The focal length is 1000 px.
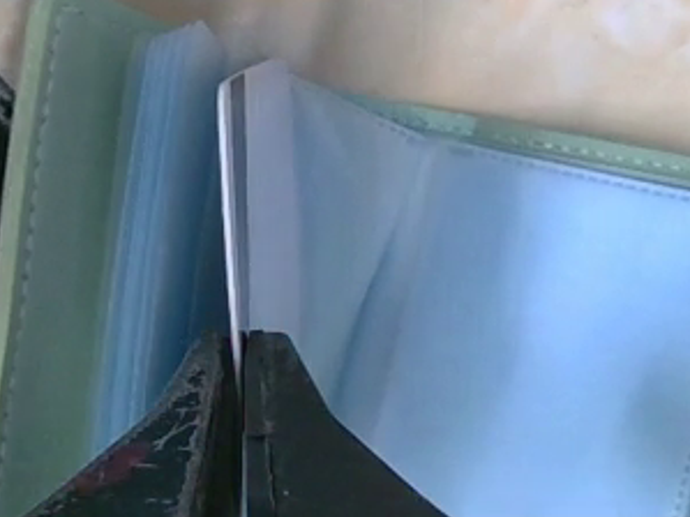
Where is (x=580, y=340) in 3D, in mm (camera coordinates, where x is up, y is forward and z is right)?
(-14, 182, 42)

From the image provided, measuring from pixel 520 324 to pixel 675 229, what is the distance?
0.104 feet

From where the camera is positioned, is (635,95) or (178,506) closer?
(178,506)

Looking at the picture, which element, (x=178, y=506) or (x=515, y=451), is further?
(x=515, y=451)

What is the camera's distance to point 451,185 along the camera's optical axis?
0.613 feet

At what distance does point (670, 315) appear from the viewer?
7.03 inches

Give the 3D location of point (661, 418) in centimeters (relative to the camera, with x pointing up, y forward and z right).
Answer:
(-2.8, 18.0, 5.5)

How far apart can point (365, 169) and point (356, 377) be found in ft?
0.127

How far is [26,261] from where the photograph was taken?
138mm

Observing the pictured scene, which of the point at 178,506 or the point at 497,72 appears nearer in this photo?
the point at 178,506

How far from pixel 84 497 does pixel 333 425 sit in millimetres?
29

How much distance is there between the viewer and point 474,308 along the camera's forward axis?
186 millimetres

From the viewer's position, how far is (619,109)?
0.185m

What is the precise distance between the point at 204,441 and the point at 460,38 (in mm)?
113

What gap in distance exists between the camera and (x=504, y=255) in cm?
18.4

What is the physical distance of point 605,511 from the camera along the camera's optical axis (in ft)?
0.606

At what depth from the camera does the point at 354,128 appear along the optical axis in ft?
0.580
